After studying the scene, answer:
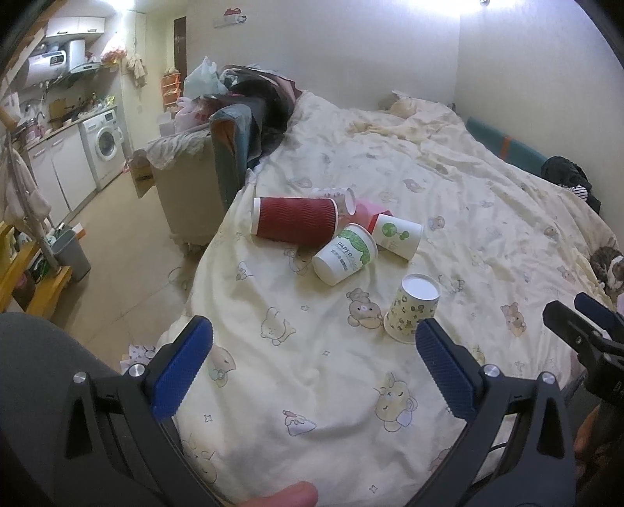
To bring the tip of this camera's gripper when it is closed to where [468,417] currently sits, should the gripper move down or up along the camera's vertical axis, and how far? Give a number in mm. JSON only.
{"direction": "down", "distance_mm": 19}

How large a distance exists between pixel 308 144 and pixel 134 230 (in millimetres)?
1266

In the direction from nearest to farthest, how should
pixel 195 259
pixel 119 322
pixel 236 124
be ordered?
pixel 236 124 < pixel 119 322 < pixel 195 259

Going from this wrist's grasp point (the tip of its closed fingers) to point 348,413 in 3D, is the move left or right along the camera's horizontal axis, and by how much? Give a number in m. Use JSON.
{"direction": "right", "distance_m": 0.034}

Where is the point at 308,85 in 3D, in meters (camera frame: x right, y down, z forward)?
(-0.033, -1.136, 1.384)

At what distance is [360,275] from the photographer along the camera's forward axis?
37.7cm

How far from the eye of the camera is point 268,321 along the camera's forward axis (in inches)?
10.79

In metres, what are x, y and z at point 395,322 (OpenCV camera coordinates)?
(0.105, 0.092, 0.286)

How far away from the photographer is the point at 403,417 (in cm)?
19.7

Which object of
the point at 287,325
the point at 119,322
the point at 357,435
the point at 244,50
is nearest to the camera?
the point at 357,435

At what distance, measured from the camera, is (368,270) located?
38.7cm

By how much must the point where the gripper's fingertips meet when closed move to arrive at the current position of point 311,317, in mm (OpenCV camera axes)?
(-2, 54, 180)

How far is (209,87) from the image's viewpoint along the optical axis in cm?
90.5

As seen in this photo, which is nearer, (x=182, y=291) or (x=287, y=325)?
(x=287, y=325)

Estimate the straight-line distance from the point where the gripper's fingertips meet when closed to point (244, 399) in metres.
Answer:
0.132

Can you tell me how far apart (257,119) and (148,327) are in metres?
0.891

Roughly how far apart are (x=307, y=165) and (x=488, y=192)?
62.2 centimetres

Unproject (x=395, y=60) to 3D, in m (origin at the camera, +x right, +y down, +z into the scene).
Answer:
(0.597, -1.384, 1.272)

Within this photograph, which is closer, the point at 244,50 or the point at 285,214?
the point at 285,214

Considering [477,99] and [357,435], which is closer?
[357,435]

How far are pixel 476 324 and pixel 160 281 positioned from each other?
1.177 metres

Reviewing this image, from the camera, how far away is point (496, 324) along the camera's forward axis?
29.9 cm

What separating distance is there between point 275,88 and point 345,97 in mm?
636

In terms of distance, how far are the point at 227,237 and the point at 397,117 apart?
1.324m

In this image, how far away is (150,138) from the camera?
7.781ft

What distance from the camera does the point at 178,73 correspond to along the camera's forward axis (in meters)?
2.337

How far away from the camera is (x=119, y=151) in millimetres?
1966
